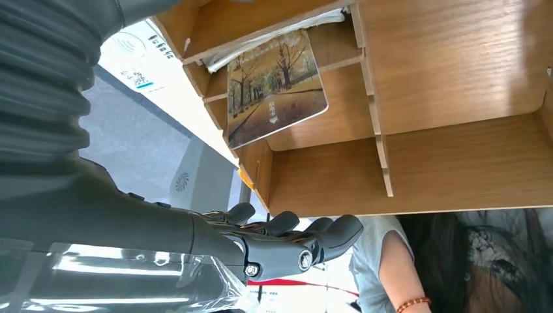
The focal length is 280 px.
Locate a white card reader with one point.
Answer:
[134, 58]

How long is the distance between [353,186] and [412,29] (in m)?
0.106

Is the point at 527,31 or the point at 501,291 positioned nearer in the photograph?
the point at 527,31

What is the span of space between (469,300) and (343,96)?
41.1 centimetres

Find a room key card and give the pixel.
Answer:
(273,89)

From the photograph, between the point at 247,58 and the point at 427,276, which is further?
the point at 427,276

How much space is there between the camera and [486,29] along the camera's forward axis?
0.150m

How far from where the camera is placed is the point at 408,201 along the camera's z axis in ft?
0.598

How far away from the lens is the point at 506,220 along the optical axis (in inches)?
16.54

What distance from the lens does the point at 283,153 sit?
0.796 feet

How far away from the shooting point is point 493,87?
169mm

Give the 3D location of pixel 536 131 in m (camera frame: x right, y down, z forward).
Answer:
(0.159, -0.017, 0.169)

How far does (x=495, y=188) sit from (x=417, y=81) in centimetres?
7.9

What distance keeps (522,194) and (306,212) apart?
13.0cm

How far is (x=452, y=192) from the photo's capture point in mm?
173

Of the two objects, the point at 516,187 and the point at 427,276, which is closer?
the point at 516,187

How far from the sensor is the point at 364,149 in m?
0.213

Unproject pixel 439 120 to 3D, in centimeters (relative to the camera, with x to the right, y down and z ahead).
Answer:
(11.3, -2.7, 19.2)

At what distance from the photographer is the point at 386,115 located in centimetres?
19.8
